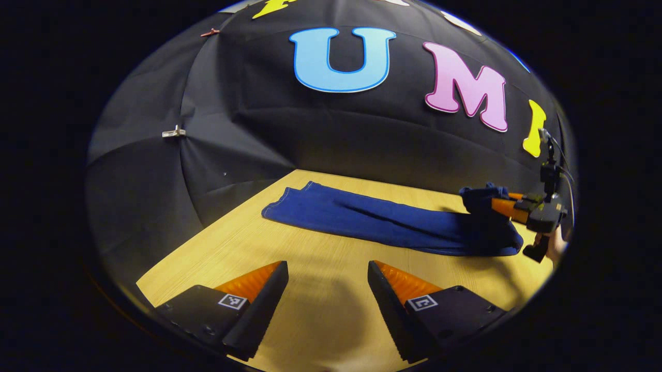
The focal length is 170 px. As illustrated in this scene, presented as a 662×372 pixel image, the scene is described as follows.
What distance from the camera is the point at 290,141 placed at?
0.58 m

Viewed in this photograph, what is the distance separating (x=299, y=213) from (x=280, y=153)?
0.34 metres

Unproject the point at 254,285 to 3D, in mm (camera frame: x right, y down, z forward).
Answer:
(-58, 84, 96)

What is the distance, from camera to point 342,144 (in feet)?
1.77

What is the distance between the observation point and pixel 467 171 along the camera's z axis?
1.475 feet

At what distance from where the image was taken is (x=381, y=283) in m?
0.11

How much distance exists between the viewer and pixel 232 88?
459 mm

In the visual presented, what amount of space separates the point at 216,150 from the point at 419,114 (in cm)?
73.6

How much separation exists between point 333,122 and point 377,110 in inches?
5.78

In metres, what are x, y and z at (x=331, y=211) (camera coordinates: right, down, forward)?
(0.004, 0.066, 0.427)

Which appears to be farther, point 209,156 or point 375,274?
point 209,156

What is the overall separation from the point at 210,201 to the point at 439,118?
3.033 ft

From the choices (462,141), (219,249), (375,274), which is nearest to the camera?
(375,274)

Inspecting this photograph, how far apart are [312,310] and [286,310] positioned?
0.04 m

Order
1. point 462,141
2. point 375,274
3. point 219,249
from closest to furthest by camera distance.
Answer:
point 375,274 → point 219,249 → point 462,141

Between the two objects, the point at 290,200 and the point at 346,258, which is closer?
the point at 346,258

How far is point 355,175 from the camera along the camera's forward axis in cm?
61.8

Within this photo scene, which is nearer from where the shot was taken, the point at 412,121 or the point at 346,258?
the point at 346,258

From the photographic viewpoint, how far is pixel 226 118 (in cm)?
52.3

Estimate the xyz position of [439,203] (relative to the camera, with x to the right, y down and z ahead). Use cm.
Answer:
(39.1, 5.9, 49.6)

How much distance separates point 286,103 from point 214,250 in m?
0.53

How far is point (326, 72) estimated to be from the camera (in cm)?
38.0

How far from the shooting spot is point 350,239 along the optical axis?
1.131 feet
